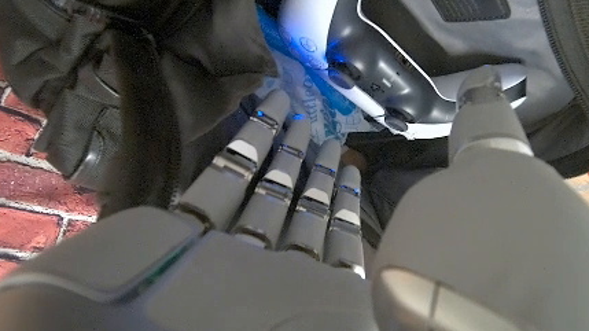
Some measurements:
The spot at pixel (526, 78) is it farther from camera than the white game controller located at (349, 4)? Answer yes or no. yes
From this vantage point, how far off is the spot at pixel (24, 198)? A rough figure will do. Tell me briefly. Maybe 57 centimetres.
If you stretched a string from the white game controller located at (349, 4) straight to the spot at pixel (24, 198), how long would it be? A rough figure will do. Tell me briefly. 64 centimetres or so.
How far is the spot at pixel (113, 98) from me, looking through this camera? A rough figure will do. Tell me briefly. I'd estimate 21 centimetres.
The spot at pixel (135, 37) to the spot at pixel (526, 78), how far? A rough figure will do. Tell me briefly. approx 24 centimetres
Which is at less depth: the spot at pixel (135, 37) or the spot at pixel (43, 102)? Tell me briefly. Going with the spot at pixel (135, 37).
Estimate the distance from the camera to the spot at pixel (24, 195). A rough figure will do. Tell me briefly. Somewhere near 57 centimetres.
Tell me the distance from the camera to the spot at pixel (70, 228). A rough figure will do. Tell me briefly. The spot at pixel (70, 228) sits about 59 centimetres away.
